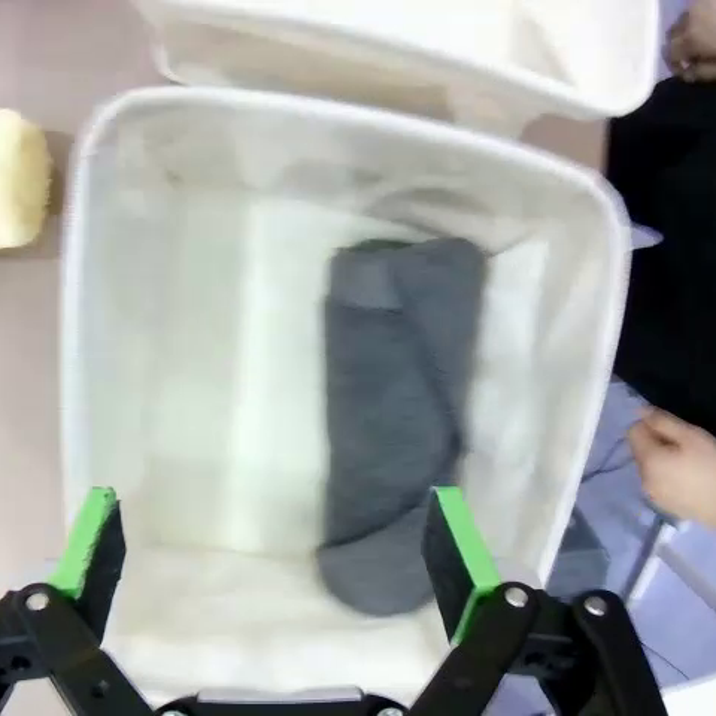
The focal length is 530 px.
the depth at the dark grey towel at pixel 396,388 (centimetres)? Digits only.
24.6
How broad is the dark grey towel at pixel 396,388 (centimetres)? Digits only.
7.0
